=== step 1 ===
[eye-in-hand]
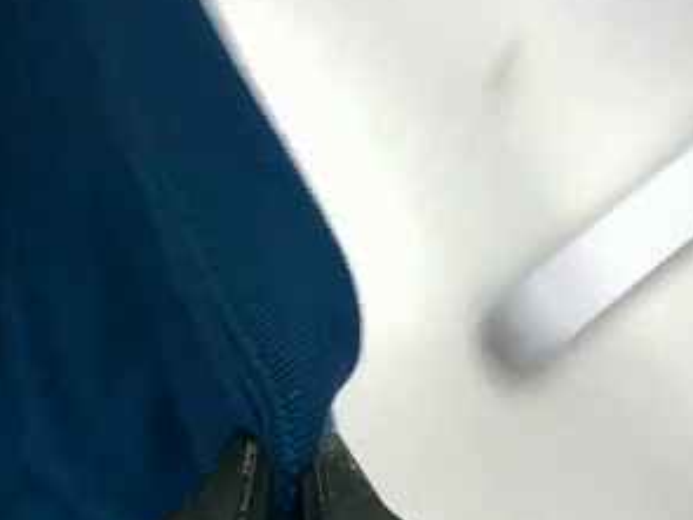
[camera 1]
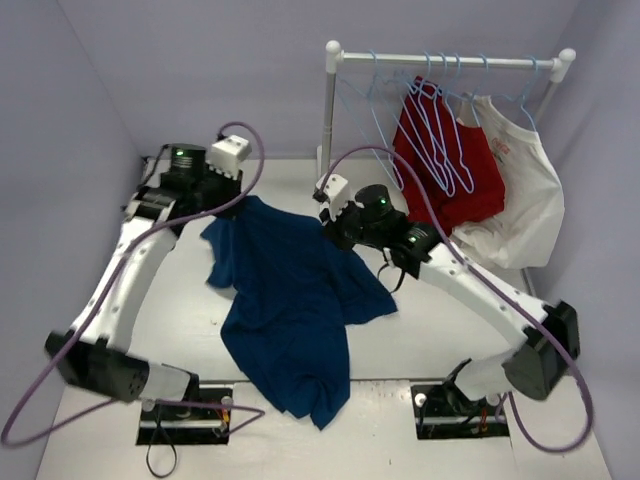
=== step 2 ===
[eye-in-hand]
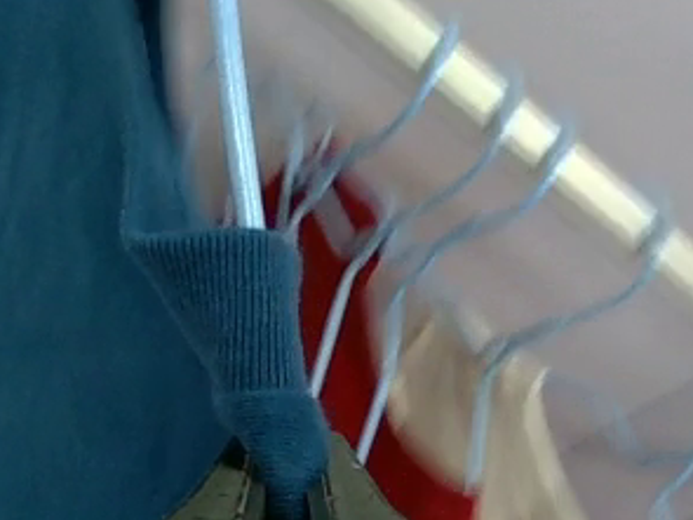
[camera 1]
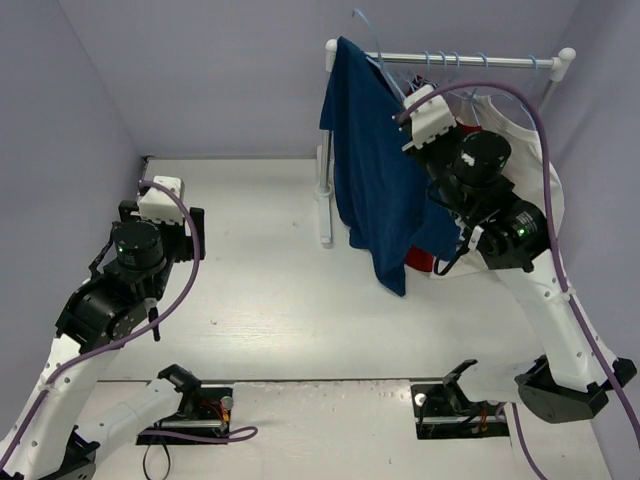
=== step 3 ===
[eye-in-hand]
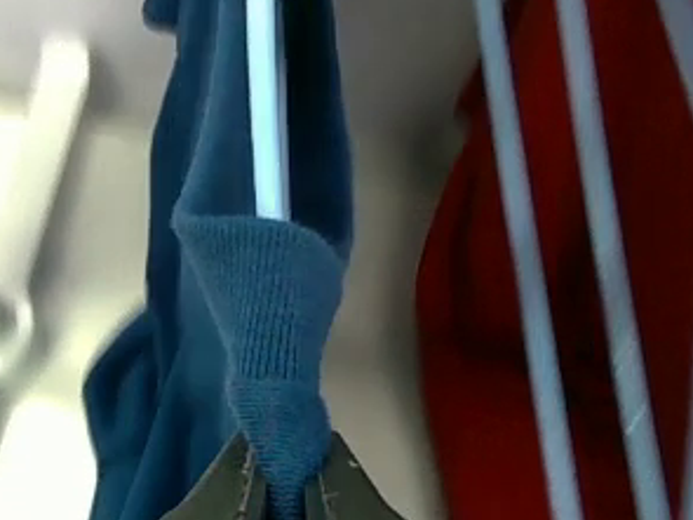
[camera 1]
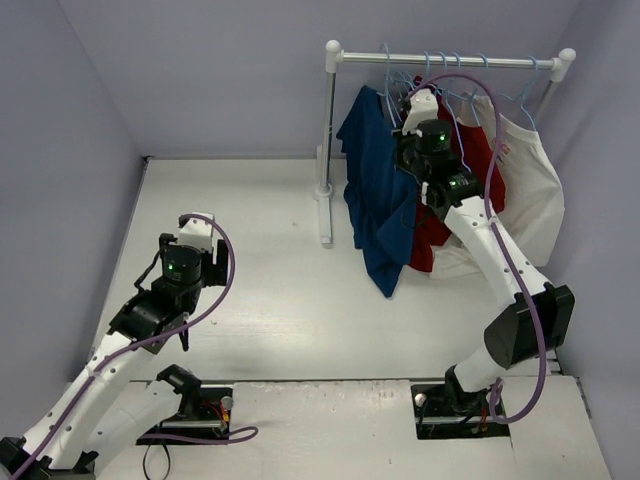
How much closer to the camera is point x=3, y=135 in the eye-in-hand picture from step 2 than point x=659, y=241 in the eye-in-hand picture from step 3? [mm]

168mm

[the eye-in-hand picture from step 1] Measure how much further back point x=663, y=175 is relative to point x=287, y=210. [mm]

239mm

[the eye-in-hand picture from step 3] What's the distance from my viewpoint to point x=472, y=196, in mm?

438mm

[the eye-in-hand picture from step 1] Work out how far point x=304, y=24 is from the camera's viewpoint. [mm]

406mm

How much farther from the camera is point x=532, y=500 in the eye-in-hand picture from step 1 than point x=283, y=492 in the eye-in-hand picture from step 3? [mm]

250mm

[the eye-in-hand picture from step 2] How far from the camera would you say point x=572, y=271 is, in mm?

607mm

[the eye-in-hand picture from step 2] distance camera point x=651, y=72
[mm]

564mm

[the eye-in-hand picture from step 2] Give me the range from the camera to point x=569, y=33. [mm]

557mm

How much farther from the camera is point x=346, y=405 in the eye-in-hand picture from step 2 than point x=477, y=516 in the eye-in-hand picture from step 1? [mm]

114mm

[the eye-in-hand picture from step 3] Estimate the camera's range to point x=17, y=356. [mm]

450mm

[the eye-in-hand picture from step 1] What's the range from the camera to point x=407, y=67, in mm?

407mm

